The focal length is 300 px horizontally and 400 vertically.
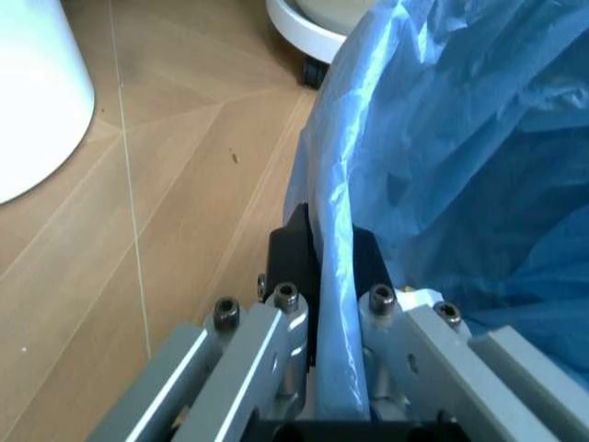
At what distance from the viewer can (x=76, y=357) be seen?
0.405 meters

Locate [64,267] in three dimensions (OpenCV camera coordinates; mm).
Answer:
(-351, 52, 458)

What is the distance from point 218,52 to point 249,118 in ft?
0.623

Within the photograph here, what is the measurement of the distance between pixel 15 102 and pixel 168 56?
12.80 inches

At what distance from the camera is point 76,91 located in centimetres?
53.7

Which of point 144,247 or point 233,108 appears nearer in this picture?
point 144,247

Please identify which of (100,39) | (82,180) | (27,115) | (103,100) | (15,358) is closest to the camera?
(15,358)

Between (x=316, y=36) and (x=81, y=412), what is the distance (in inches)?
23.89

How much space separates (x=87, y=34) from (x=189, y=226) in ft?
1.662

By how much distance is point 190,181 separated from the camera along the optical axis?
0.544 meters

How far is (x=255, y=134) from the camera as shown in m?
0.605

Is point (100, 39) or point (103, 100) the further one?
point (100, 39)

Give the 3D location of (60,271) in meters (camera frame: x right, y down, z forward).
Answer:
(-0.355, 0.056, 0.455)

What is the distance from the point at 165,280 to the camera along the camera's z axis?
462 millimetres

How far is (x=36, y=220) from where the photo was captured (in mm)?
488

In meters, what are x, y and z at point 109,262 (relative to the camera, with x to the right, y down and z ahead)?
(-0.285, 0.047, 0.467)

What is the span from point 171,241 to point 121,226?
0.289 ft

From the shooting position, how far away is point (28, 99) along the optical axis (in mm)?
451

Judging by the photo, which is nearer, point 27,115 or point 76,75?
point 27,115

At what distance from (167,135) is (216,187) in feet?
0.468

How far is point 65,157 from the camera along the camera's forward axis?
0.533 metres

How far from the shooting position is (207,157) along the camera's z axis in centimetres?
57.3

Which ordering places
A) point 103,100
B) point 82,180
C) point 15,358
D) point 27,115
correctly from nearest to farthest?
point 15,358 → point 27,115 → point 82,180 → point 103,100
